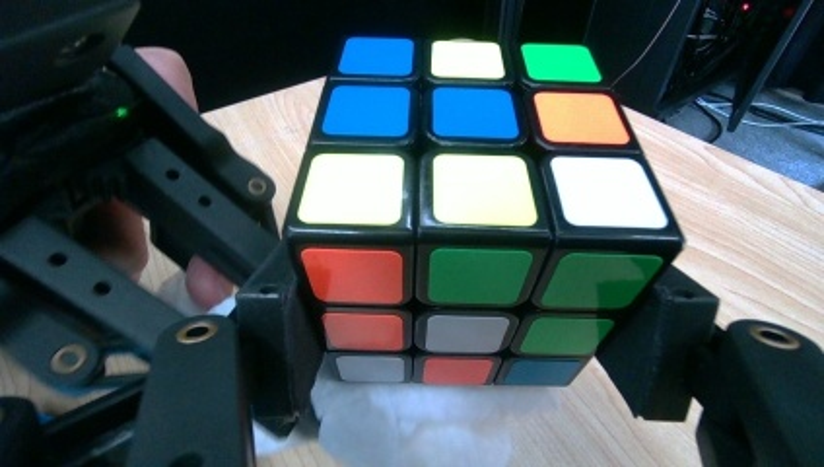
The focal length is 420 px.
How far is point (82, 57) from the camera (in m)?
0.087
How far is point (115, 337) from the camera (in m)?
0.088
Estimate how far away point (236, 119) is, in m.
0.395
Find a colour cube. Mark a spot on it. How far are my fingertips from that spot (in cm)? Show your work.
Where the fingertips would meet: at (444, 257), depth ≈ 11.2 cm
Colour cube: at (482, 232), depth ≈ 5.3 cm
Ahead = object depth - fingertip depth = 5.3 - 11.2 = -5.9 cm
Right of the fingertips ≈ 0.0 cm
Down from the fingertips ≈ -0.7 cm
Total distance = √(ahead² + right² + down²) = √((-5.9)² + 0.0² + (-0.7)²) = 5.9 cm
